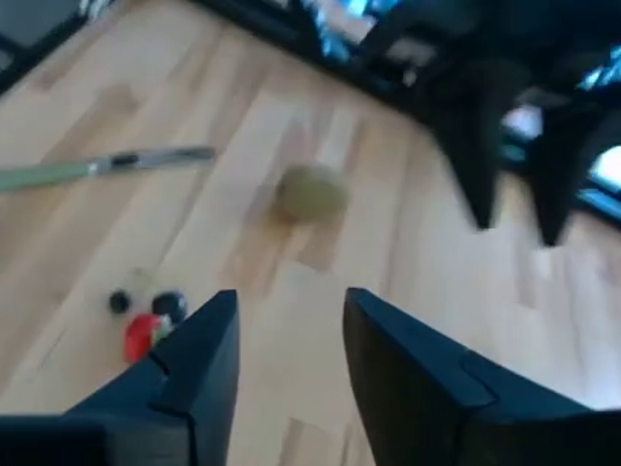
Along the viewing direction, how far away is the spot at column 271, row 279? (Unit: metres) Its depth is about 0.406 metres.
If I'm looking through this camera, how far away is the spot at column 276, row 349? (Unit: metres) 0.373 metres, roughly.
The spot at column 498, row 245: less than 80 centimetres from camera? Yes.
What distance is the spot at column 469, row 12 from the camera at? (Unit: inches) The depth is 9.2 inches.
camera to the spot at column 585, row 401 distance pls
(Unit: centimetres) 48.3 centimetres.
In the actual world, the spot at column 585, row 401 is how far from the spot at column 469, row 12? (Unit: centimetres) It comes to 39.8 centimetres.
